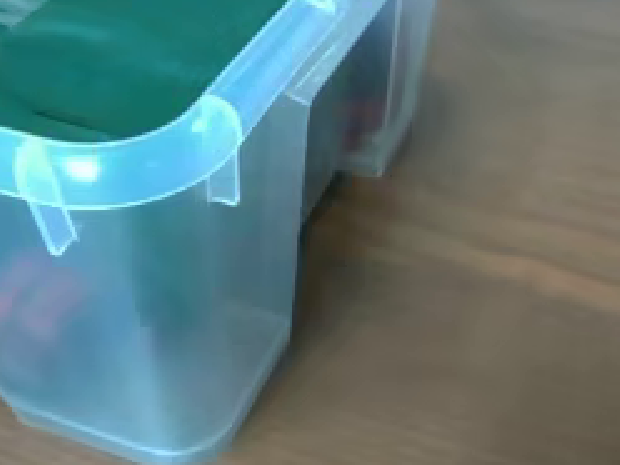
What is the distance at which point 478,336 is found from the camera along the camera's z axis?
0.991 feet

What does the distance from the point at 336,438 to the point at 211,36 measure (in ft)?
0.443

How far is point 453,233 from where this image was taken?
13.65 inches

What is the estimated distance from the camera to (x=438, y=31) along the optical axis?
1.588 feet

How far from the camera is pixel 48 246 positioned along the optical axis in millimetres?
187

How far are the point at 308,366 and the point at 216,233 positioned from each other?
0.361 ft

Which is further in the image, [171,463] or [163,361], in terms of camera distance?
[171,463]

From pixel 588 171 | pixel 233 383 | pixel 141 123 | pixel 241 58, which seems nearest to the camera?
pixel 241 58

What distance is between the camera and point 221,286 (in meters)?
0.218

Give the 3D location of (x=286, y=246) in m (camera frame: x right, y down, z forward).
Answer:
(-0.007, 0.005, 0.265)

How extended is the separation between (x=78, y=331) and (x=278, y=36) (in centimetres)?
9.3

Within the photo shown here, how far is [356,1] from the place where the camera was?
230 millimetres

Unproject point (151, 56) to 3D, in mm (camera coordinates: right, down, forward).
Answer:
(-43, -48, 230)

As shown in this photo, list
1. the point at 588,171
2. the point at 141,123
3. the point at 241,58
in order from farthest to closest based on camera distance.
1. the point at 588,171
2. the point at 141,123
3. the point at 241,58

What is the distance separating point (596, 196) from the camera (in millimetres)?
362

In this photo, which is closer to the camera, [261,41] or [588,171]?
[261,41]

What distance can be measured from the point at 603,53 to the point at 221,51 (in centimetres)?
29.9

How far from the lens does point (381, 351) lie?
299 millimetres

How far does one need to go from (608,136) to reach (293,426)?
22.8cm

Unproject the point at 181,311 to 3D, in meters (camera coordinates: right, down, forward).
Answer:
(-0.033, 0.020, 0.210)

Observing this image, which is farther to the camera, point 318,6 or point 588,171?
point 588,171

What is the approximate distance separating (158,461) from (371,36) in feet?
0.535

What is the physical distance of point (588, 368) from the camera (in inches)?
11.34
